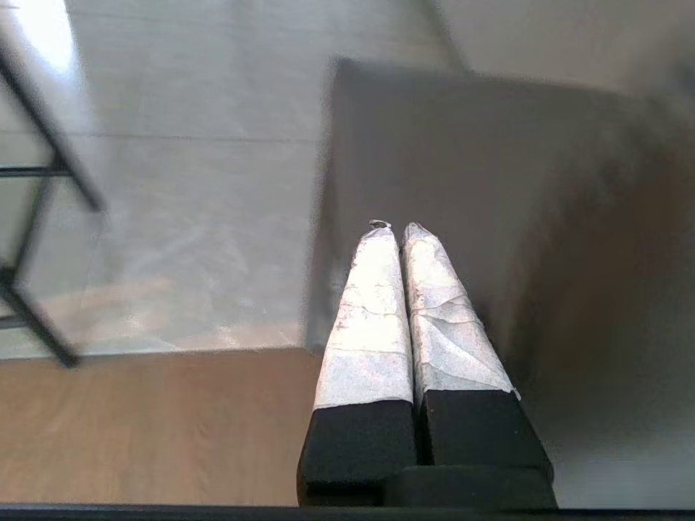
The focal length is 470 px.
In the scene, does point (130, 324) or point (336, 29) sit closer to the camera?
point (130, 324)

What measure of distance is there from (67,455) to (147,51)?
1197 millimetres

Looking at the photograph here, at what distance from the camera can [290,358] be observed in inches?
34.75

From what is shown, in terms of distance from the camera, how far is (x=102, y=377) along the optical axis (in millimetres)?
812

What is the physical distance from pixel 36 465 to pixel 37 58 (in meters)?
1.17

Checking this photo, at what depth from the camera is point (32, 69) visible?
131.5 centimetres

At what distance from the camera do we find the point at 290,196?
3.734 ft

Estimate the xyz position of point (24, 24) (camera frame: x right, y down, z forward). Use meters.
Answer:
(-0.982, -0.719, 1.441)

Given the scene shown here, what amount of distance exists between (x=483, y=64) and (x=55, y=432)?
1320 mm

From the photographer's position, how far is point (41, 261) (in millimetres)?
937

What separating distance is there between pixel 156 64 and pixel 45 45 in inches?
12.74

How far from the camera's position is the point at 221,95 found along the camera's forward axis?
1355mm

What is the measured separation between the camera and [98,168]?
111.6cm

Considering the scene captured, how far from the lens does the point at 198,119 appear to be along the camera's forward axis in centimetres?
127.4

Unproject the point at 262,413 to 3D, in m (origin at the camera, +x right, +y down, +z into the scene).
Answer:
(-0.147, 0.266, 0.813)

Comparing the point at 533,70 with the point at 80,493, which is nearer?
the point at 80,493

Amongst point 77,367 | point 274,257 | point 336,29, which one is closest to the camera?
point 77,367

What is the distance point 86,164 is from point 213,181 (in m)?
0.30

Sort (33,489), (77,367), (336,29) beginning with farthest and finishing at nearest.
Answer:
(336,29), (77,367), (33,489)

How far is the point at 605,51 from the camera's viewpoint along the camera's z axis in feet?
2.74

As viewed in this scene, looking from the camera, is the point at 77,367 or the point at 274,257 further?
the point at 274,257

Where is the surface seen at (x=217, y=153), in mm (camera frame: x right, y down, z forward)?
(-328, -271, 1199)

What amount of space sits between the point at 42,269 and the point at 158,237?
22.2 centimetres
